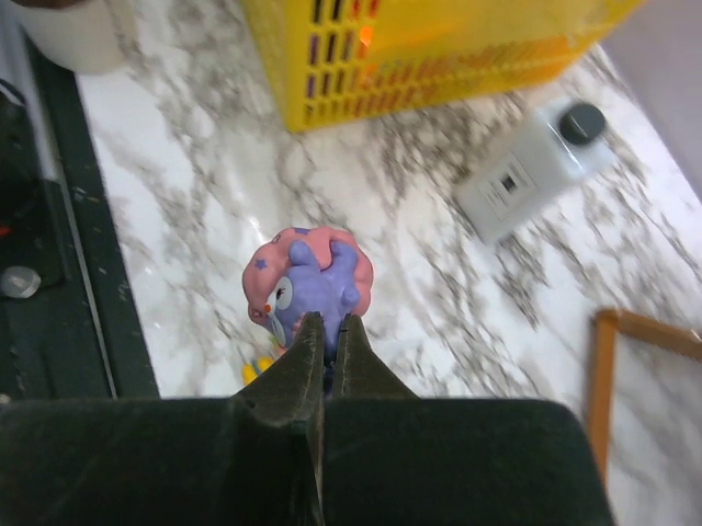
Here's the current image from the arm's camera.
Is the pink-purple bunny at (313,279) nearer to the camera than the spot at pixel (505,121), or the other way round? The pink-purple bunny at (313,279).
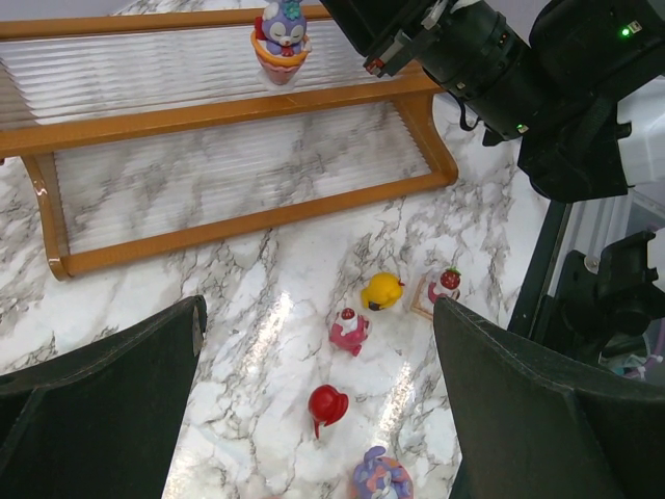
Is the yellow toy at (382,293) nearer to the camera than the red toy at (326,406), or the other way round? The red toy.
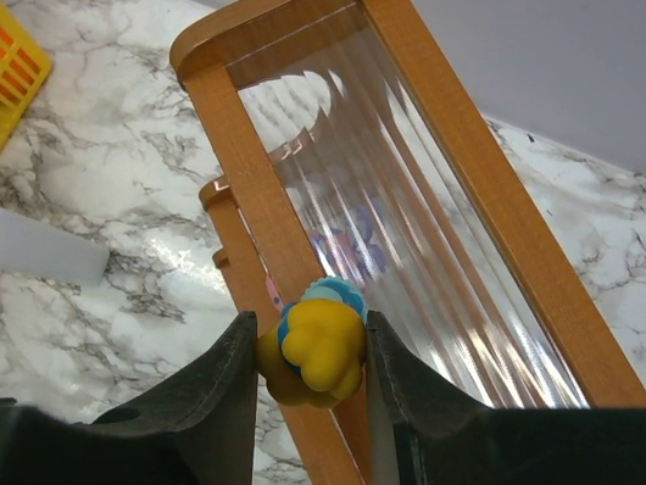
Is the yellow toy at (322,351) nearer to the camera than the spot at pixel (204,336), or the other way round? The yellow toy at (322,351).
